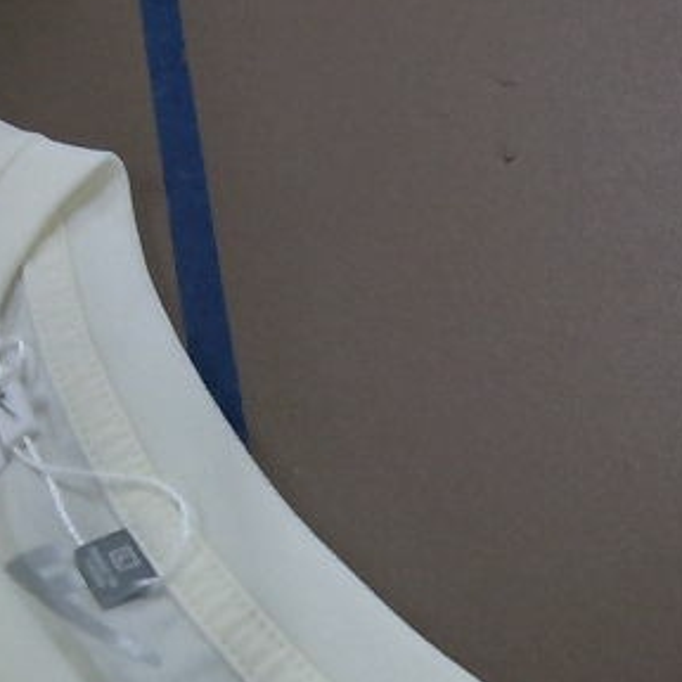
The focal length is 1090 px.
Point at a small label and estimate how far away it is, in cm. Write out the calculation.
Location: (121, 562)
Edges: (86, 586), (144, 553)
Span in the image = √((144 - 86)² + (586 - 553)²) = 67 px
Real span ≈ 1.3 cm
Distance = focal length · real span / span in the image = 1090 · 1.3 / 67 = 21.1 cm
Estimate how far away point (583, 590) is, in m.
0.210
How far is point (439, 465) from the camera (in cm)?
22.4
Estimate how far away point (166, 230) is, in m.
0.256
